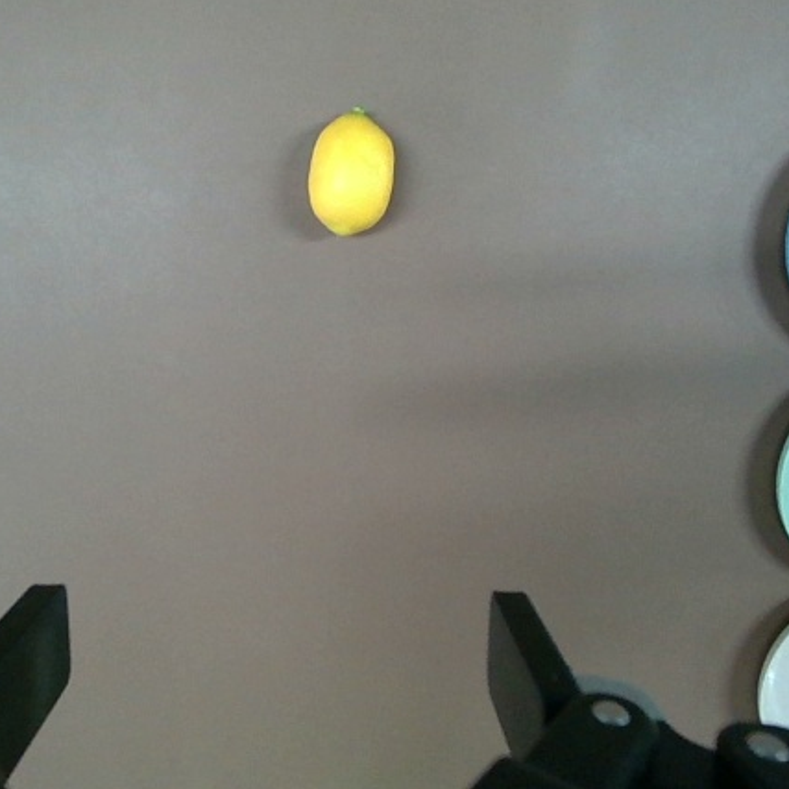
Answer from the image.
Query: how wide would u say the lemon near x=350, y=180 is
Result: about 59 millimeters
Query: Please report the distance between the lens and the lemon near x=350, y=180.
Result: about 503 millimeters
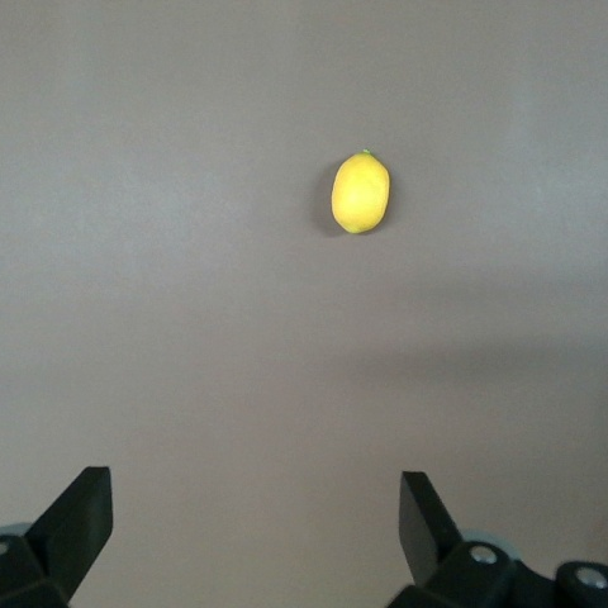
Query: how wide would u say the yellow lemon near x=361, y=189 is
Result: about 59 millimeters
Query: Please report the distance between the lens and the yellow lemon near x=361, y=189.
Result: about 521 millimeters
